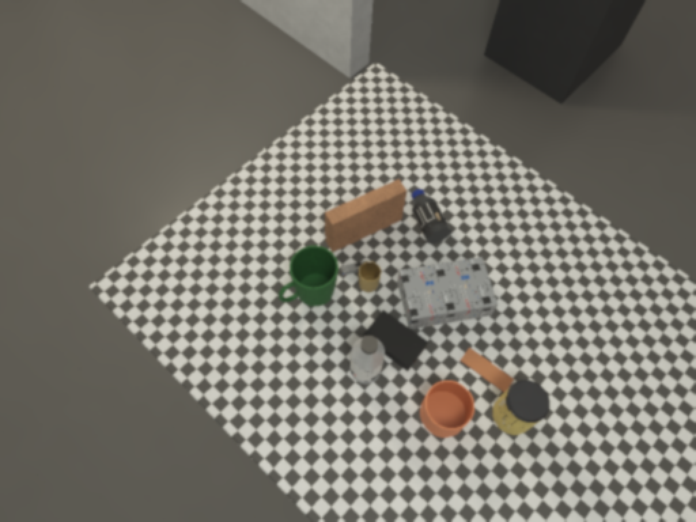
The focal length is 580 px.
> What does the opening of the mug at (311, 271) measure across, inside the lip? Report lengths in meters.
0.086
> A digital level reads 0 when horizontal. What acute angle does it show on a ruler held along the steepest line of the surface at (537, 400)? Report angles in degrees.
0
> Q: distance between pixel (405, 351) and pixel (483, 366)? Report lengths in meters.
0.155
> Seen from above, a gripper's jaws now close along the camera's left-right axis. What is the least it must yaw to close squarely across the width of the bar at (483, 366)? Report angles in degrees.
54
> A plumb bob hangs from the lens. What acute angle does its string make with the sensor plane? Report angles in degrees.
62
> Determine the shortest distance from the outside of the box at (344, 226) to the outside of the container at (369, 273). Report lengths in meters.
0.078
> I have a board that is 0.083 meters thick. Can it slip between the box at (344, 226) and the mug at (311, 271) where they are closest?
no
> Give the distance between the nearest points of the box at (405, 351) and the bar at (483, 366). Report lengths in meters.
0.069
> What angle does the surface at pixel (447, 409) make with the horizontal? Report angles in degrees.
0
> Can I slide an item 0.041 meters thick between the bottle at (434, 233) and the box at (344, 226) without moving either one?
no
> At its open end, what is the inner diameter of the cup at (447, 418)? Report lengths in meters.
0.082
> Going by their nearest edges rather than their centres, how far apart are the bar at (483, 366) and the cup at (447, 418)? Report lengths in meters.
0.063
